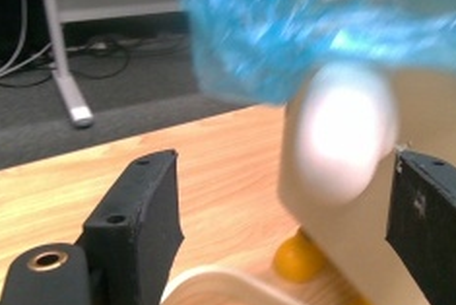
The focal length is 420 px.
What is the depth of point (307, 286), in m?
0.326
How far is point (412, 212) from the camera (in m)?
0.091
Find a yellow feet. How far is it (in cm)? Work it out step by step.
Pixel: (297, 257)
Edge pixels: (282, 243), (312, 276)
Size in the image = √((312 − 282)² + (276 − 243)²) = 45 px
Real size ≈ 3.4 cm
Depth = focal length × real size ÷ size in the image = 420 × 3.4 ÷ 45 = 31.7 cm
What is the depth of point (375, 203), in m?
0.209
